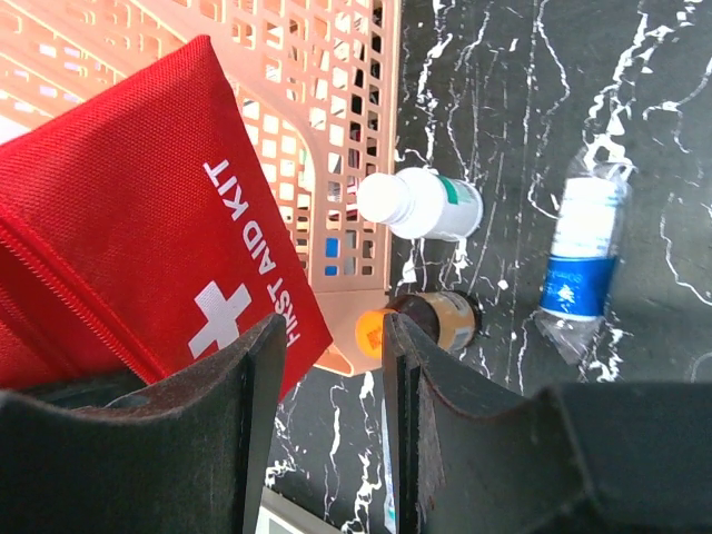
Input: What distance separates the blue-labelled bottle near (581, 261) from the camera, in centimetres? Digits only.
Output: 24.8
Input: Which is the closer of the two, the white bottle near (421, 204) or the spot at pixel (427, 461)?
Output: spot at pixel (427, 461)
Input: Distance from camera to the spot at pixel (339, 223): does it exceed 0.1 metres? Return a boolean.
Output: true
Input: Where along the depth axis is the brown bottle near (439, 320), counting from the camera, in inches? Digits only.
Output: 10.9
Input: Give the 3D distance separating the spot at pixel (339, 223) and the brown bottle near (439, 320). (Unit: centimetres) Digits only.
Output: 10.7
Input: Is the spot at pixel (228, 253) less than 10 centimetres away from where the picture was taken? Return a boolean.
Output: false
